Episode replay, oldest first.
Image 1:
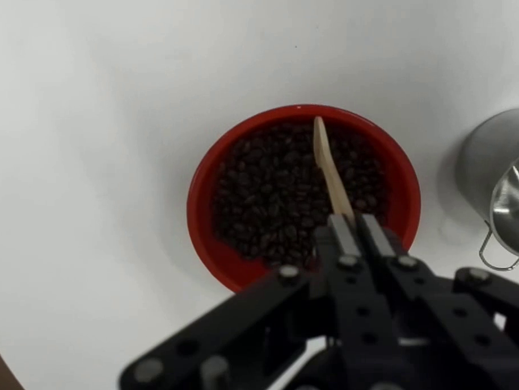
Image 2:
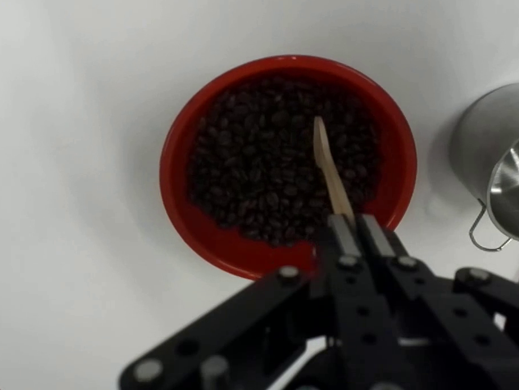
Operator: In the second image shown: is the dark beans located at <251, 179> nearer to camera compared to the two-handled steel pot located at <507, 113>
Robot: nope
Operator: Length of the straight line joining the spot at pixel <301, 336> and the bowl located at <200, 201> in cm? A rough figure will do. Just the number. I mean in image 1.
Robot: 19
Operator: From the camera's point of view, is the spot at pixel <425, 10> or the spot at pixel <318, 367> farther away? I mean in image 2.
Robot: spot at pixel <425, 10>
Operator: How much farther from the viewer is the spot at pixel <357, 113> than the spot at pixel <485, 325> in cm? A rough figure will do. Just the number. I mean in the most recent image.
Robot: 18
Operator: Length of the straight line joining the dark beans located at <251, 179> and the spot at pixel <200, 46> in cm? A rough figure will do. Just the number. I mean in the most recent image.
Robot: 10
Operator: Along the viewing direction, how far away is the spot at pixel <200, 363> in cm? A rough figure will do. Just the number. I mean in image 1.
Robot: 9
